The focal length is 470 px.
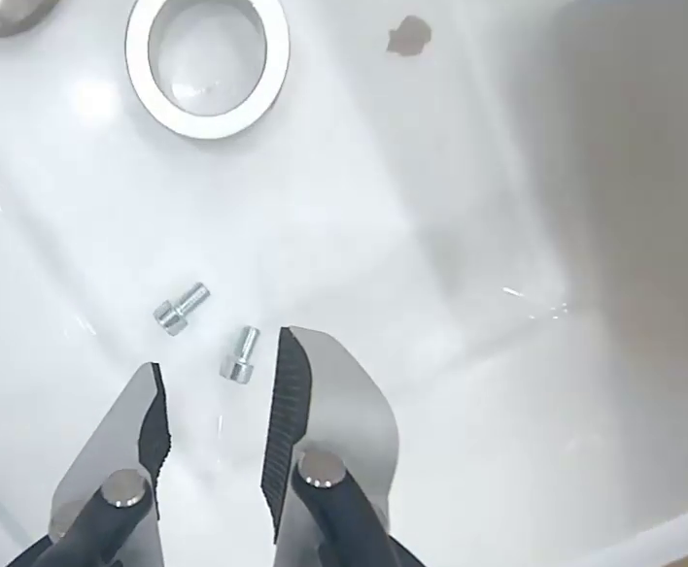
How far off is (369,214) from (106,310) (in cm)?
11.3

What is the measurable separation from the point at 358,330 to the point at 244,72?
108mm

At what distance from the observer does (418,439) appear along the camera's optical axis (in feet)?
0.704

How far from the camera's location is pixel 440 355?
206 mm

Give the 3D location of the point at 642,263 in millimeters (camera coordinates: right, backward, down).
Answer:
(116, -208, -6)

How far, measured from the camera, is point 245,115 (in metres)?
0.167

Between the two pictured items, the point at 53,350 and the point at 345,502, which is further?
the point at 53,350

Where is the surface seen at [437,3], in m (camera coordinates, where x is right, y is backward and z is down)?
(0.031, -0.175, -0.094)

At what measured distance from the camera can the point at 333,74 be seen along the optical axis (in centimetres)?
17.5

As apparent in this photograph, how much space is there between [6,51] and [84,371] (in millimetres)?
126

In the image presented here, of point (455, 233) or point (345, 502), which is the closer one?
point (345, 502)

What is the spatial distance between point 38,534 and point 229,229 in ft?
0.589

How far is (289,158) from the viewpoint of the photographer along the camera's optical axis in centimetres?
17.9

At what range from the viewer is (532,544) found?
23.9 centimetres

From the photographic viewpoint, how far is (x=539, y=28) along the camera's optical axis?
183 mm

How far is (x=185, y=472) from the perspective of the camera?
19.9 centimetres
